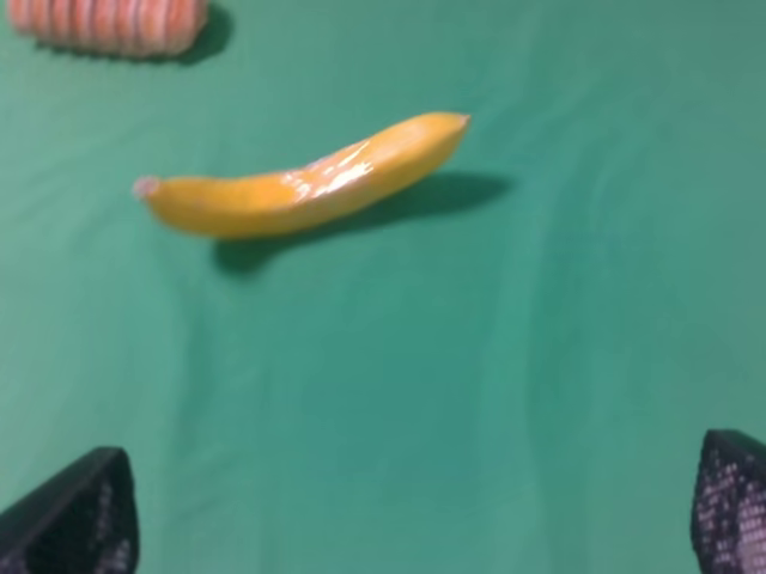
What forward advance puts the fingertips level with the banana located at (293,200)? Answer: About 311 mm
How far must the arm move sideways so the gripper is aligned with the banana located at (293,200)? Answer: Left 46 mm
